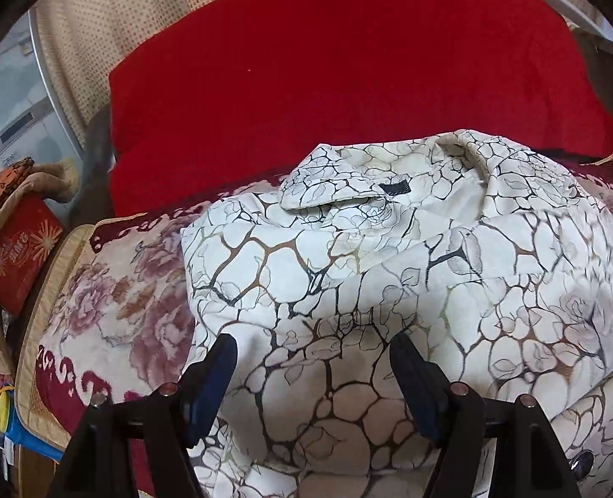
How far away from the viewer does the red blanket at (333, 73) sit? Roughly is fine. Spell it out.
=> forty-one centimetres
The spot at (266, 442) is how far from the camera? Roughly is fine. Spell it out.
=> ten centimetres
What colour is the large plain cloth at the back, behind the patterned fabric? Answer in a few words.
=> It is deep red.
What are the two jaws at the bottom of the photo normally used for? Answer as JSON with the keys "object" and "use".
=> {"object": "gripper jaws", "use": "grasping and holding things"}
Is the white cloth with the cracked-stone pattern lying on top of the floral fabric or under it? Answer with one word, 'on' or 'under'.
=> on
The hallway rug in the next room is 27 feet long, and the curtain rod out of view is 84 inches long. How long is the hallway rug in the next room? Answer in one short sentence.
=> The hallway rug is 27 feet long.
